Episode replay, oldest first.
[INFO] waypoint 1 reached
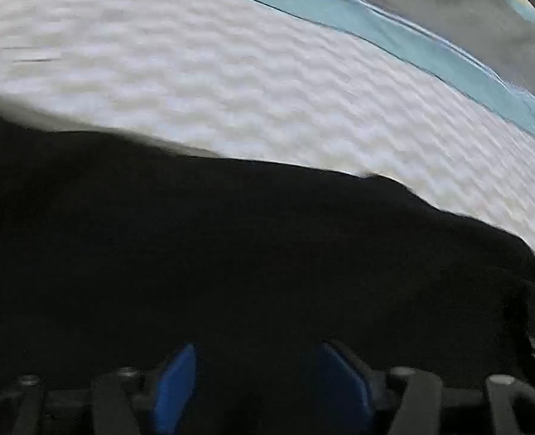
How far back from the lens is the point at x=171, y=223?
9 inches
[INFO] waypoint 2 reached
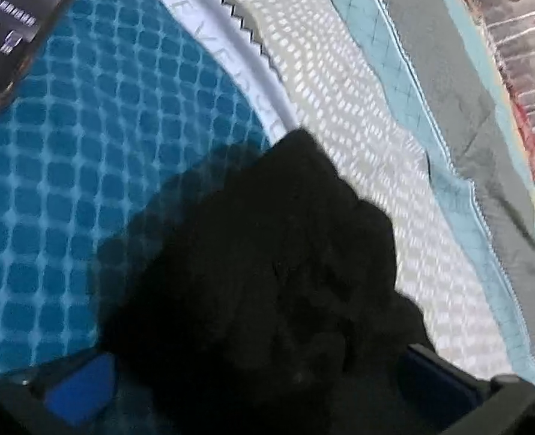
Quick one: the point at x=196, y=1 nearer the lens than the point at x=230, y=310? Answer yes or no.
No
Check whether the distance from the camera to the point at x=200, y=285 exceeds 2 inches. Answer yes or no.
Yes
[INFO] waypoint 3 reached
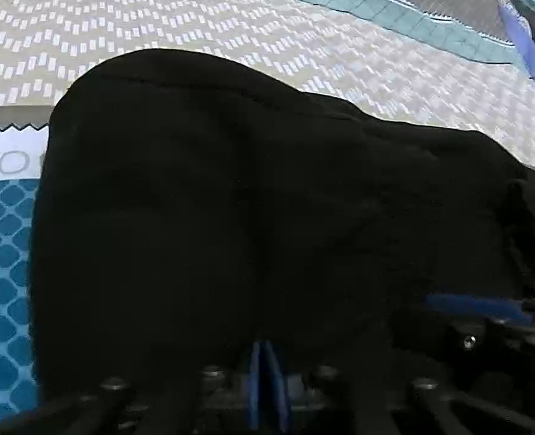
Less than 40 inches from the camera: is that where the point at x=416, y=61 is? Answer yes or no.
Yes
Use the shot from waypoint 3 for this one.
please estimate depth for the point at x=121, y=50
11 inches
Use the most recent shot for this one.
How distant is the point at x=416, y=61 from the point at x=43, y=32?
16 inches
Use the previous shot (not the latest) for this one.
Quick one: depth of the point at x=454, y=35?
26 inches
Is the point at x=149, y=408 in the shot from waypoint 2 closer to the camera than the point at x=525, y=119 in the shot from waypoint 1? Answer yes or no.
Yes
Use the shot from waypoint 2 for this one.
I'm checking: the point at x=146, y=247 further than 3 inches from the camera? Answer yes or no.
Yes
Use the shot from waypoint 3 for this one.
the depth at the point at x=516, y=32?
28 inches
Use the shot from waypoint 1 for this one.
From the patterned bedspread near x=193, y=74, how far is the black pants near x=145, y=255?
8 inches
